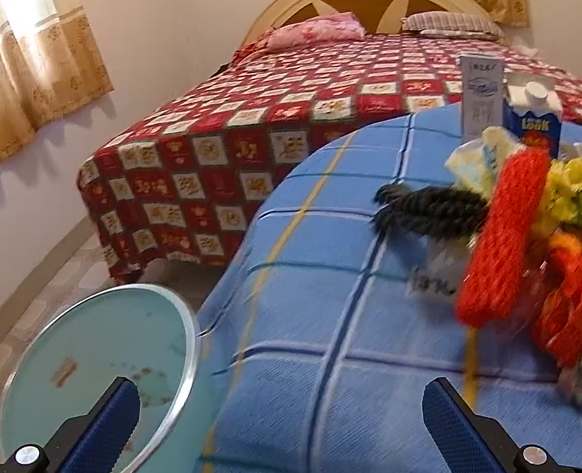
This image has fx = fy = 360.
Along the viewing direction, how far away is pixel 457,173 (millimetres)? 257 mm
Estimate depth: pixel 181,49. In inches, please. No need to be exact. 104 in
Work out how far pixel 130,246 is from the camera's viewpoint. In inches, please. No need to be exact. 43 in
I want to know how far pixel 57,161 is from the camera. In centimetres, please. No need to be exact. 163 cm
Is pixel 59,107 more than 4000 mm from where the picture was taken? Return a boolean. False
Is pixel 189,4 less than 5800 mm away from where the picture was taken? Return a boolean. True
